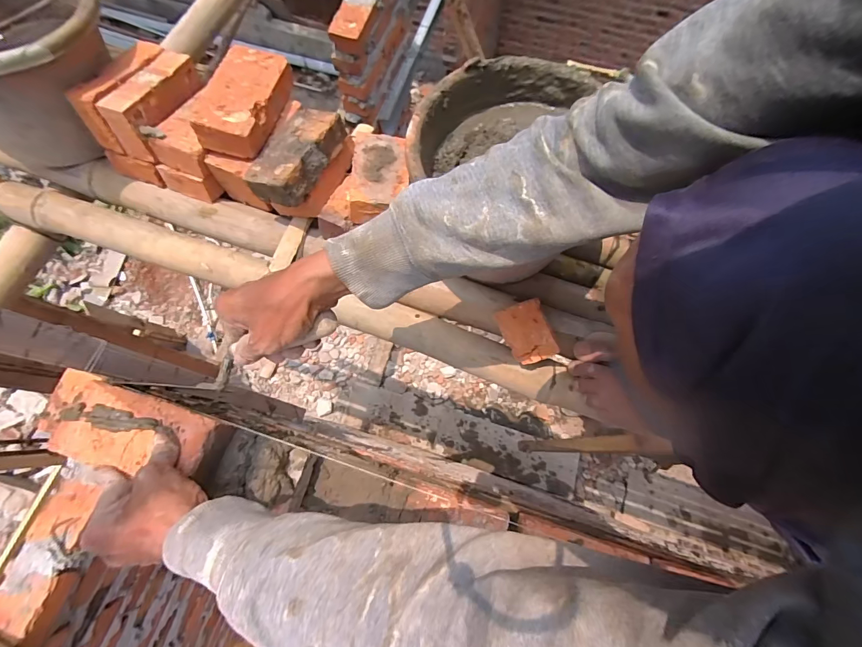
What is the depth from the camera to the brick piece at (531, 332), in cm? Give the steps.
Opposite edges: (514, 304), (540, 362)
True span parallel to the image plane ≈ 8.7 cm
Span in pixels = √((540 − 514)² + (362 − 304)²) = 64 px
Focal length ≈ 380 px
Distance from the camera = focal length × true span ÷ span in pixels = 380 × 8.7 ÷ 64 = 51.7 cm
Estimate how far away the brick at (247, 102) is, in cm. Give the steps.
Opposite edges: (269, 52), (213, 151)
True span parallel to the image plane ≈ 15.6 cm
Span in pixels = √((269 − 213)² + (151 − 52)²) = 114 px
Distance from the camera = focal length × true span ÷ span in pixels = 380 × 15.6 ÷ 114 = 52.0 cm
